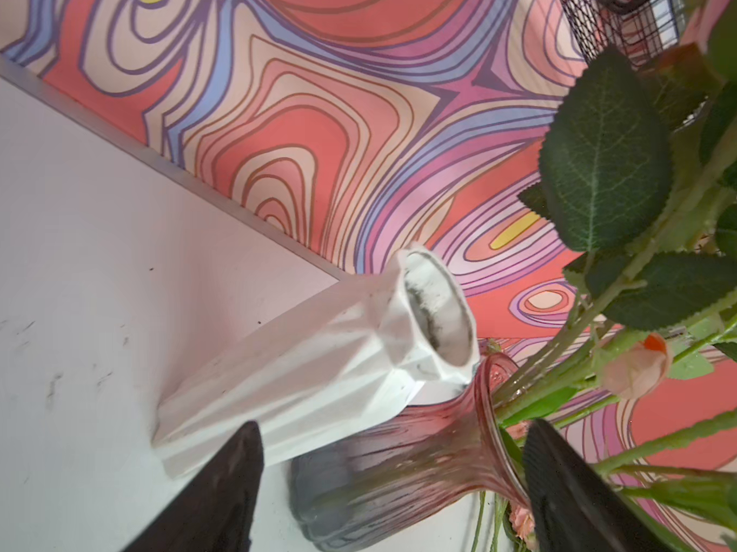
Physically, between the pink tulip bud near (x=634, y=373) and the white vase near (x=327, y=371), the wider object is the white vase.
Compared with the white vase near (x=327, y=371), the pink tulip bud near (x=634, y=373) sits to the right in the photo.
